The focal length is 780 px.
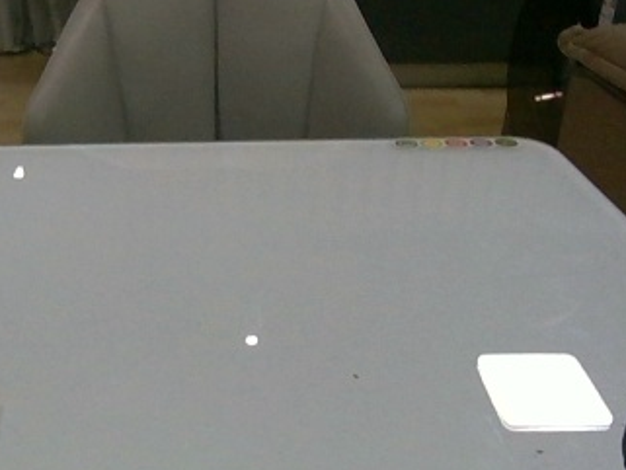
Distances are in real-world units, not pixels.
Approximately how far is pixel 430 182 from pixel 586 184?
15.5cm

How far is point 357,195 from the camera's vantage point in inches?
31.03

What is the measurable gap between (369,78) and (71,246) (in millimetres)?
459

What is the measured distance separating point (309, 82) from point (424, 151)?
0.195m

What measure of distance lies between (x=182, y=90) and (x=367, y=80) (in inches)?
9.17

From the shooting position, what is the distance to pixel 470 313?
0.614 m

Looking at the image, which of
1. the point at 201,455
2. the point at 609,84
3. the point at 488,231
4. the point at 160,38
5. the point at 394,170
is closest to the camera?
the point at 201,455

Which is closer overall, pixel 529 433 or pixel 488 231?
pixel 529 433

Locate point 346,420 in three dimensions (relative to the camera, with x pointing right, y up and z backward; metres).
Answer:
(0.020, -0.117, -0.495)

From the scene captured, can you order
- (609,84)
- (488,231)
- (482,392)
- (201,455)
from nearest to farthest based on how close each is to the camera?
(201,455) < (482,392) < (488,231) < (609,84)

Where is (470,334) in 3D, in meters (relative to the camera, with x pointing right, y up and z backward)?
(0.113, -0.073, -0.588)

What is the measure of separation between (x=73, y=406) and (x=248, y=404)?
113 millimetres

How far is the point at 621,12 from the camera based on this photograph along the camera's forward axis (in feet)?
5.783

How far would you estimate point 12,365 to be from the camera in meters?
0.516

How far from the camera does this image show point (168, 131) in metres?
0.995

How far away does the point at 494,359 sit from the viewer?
0.563 metres

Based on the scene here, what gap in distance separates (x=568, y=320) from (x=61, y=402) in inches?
14.82

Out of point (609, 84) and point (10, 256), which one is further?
point (609, 84)

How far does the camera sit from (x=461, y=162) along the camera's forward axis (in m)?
0.869

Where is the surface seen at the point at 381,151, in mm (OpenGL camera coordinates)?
(73, 93, -887)

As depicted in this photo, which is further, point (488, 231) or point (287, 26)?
point (287, 26)

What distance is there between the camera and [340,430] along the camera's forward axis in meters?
0.487

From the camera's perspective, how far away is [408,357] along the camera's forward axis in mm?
558
